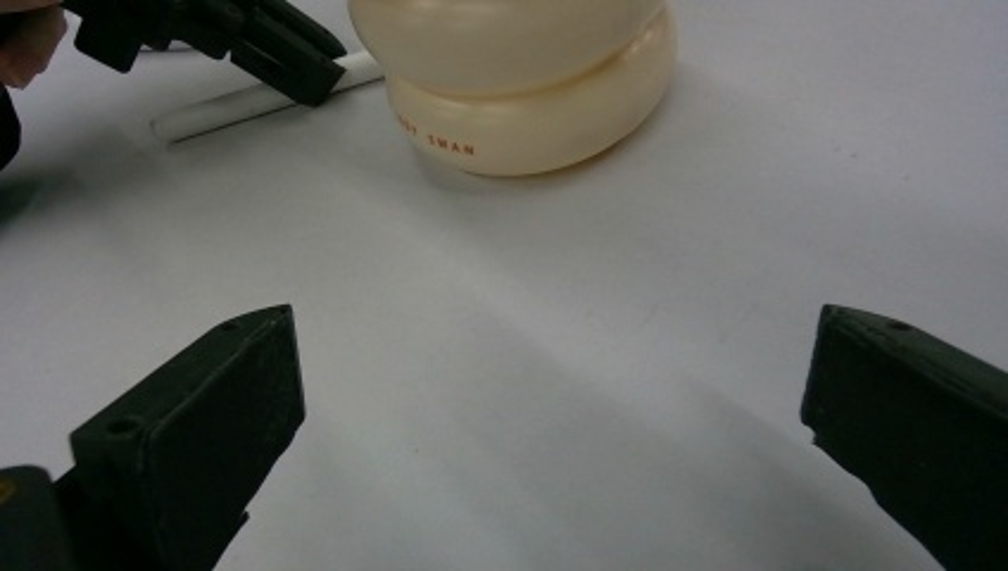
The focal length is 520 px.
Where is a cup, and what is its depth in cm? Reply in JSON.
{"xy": [524, 82], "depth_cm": 14.1}
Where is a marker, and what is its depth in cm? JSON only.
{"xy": [255, 105], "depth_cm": 23.4}
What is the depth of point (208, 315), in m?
0.175
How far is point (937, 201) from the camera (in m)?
0.140
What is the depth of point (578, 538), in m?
0.113
